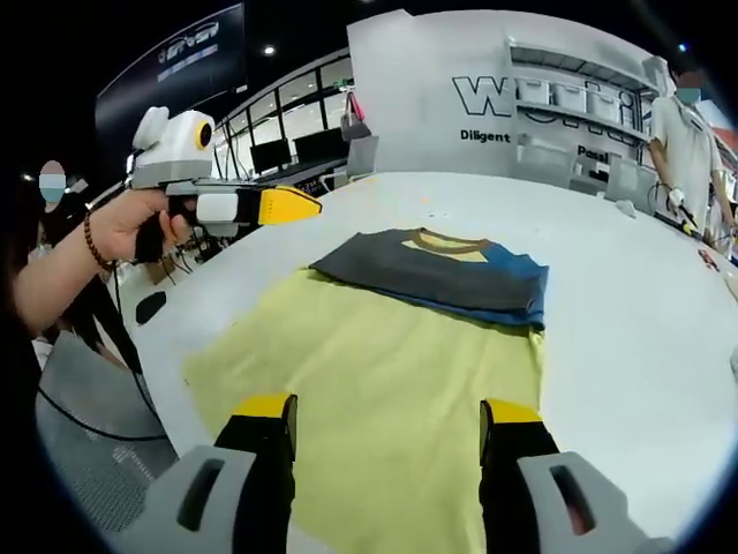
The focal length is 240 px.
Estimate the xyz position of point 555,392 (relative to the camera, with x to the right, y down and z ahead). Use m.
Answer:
(0.149, 0.090, 0.158)

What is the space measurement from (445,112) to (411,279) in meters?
2.584

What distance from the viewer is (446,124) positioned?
2.087 metres

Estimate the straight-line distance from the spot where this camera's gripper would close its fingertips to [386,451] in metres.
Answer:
0.065

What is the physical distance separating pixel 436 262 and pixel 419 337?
141 millimetres

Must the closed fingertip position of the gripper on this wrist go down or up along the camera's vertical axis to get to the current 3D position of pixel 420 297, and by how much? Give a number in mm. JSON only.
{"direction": "up", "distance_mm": 46}

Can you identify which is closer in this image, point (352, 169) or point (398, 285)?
point (398, 285)

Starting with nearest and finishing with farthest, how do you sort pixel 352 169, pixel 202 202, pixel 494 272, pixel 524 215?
pixel 202 202
pixel 494 272
pixel 524 215
pixel 352 169

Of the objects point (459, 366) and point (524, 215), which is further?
point (524, 215)

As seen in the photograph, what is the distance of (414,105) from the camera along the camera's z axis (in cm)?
205.7

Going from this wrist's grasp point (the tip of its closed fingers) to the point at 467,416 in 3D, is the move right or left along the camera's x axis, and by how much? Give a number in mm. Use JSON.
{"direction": "right", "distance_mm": 54}

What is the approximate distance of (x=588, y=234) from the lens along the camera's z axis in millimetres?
387

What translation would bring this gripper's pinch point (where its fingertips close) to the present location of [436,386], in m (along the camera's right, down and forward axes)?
(0.033, 0.025, 0.061)

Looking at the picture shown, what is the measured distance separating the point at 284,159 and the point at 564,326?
325.7cm

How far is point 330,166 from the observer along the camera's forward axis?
2287 mm

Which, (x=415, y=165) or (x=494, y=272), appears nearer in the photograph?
(x=494, y=272)

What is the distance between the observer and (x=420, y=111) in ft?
6.847

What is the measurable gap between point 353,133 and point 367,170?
0.659 m

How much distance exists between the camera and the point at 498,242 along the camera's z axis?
1.253 feet

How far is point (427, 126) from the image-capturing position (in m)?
2.171

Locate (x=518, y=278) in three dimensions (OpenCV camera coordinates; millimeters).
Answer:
(170, -13, 275)

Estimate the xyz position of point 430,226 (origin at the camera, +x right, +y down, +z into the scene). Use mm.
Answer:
(93, -123, 462)

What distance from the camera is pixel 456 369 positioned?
0.199m

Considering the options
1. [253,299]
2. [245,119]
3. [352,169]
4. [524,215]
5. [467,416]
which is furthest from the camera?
[245,119]

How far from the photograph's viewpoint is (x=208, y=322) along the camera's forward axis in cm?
29.9

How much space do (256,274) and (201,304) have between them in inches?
4.78

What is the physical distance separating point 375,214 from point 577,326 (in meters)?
0.480
